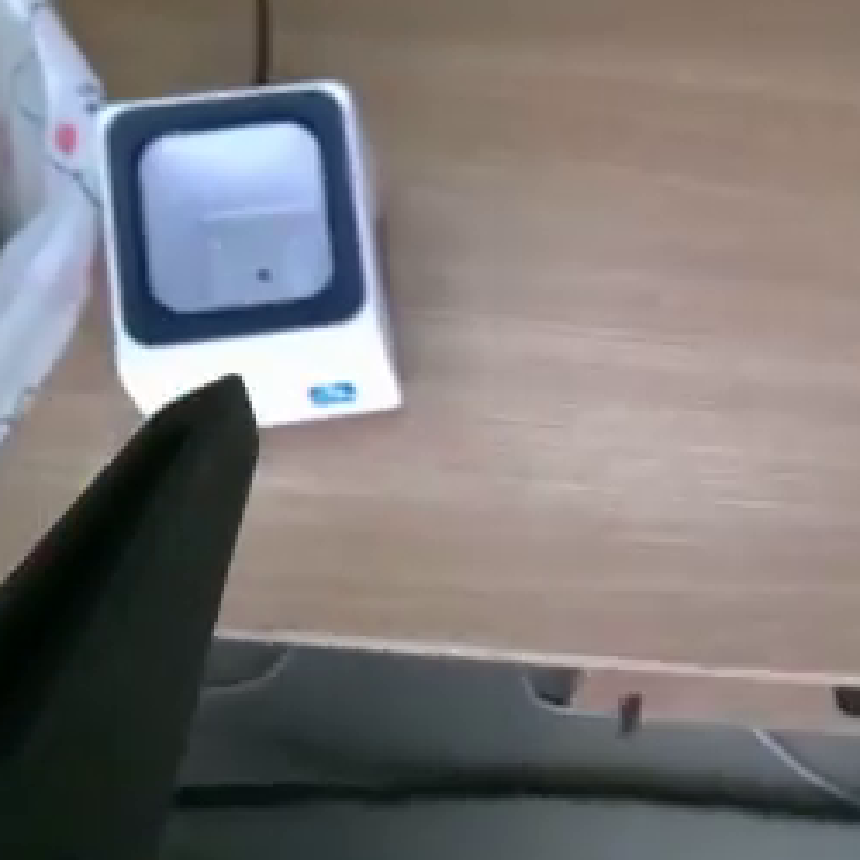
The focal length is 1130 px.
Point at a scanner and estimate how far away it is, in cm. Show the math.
Pixel: (236, 240)
Opposite edges: (109, 274), (373, 244)
Size in the image = sqrt((373 - 109)^2 + (274 - 244)^2) = 266 px
Physical size ≈ 9.3 cm
Depth = focal length * physical size / size in the image = 1130 * 9.3 / 266 = 39.5 cm
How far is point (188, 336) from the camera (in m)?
0.398
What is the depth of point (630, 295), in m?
0.481
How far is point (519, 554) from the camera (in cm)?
44.5
